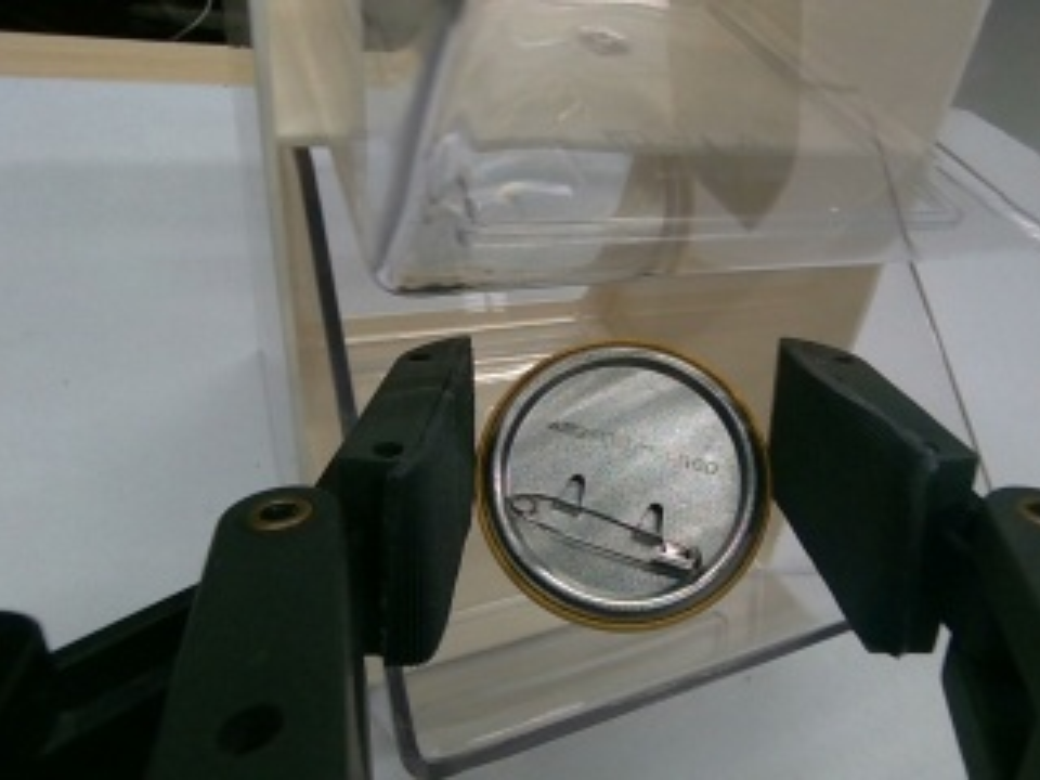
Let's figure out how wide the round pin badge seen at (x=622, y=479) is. I'd estimate 42 millimetres.
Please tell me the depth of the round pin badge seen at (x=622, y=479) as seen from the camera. About 104 millimetres from the camera.
